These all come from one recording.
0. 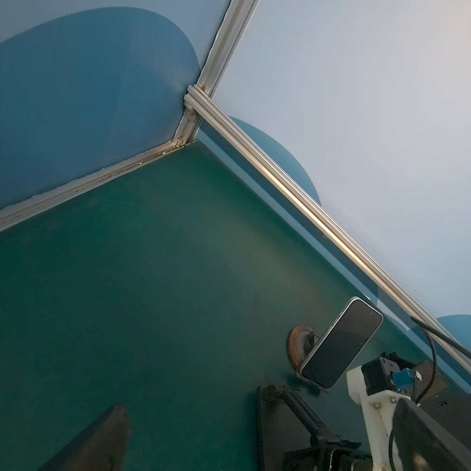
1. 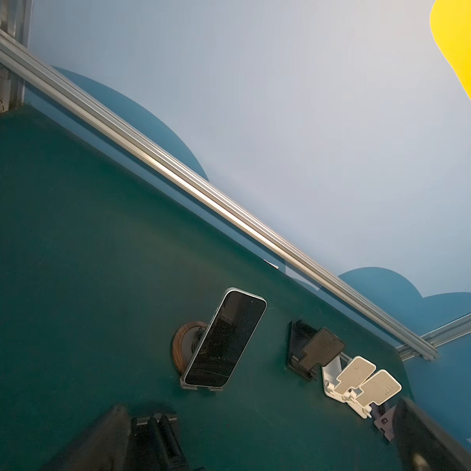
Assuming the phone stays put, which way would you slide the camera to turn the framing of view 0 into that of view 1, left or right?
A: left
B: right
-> B
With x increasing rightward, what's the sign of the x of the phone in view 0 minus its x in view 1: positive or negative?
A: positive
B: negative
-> A
